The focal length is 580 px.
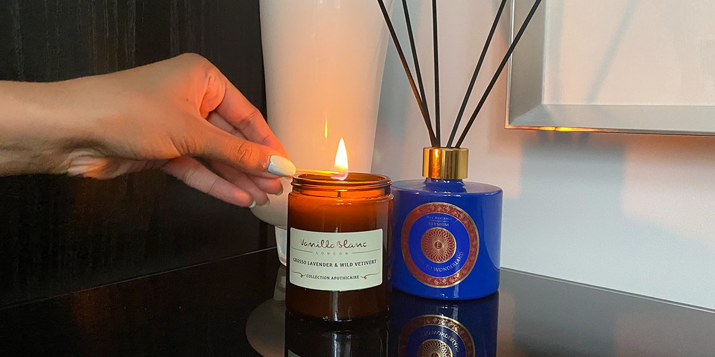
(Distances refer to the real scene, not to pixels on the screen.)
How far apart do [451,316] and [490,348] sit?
7 cm

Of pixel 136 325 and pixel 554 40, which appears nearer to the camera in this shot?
pixel 136 325

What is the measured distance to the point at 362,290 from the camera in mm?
480

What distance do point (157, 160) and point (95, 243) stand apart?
4.7 inches

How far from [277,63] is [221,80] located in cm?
8

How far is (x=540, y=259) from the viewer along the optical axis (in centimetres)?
65

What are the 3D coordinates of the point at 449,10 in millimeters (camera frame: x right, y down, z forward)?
(112, -204, 699)

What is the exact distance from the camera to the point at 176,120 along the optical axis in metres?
0.48

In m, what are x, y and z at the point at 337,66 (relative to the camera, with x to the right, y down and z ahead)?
(-0.02, -0.12, 0.63)

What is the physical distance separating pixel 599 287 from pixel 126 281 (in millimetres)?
509

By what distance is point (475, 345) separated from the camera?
45 cm

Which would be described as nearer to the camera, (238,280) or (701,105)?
(701,105)

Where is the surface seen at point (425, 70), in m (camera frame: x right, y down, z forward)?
(0.09, -0.14, 0.73)

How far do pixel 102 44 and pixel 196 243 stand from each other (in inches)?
9.9

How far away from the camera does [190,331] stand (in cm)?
47

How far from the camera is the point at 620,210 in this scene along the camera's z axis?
0.59m

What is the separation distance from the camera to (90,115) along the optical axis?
466 millimetres

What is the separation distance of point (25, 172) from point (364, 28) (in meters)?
0.37

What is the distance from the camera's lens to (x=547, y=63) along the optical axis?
23.5 inches

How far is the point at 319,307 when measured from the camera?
47cm
